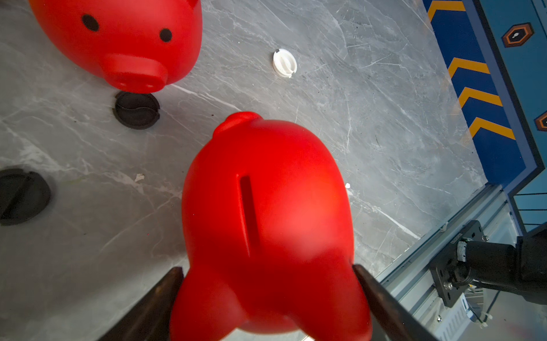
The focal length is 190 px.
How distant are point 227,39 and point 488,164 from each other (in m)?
0.73

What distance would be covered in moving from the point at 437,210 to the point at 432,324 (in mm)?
176

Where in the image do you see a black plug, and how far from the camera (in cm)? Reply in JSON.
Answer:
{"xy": [137, 109], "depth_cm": 16.9}

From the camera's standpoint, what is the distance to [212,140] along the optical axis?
98 mm

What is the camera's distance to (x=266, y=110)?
0.24 m

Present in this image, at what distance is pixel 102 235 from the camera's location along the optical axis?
14.9cm

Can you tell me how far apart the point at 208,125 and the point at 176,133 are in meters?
0.03

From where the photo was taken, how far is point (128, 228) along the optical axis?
0.515 feet

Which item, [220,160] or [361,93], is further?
[361,93]

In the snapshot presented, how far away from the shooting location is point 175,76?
149 millimetres

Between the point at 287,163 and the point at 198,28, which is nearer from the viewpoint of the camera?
the point at 287,163

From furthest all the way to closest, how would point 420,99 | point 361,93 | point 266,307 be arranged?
point 420,99 > point 361,93 > point 266,307

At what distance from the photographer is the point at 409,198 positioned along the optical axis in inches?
13.41

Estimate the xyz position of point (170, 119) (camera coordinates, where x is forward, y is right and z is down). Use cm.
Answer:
(18.4, -10.1, -4.7)

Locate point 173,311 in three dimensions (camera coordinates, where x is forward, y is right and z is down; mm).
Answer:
(71, -37, 49)

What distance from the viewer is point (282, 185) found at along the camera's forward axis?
81 mm

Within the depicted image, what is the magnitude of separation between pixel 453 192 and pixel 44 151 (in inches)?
24.16

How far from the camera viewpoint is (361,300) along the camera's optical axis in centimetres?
7.7
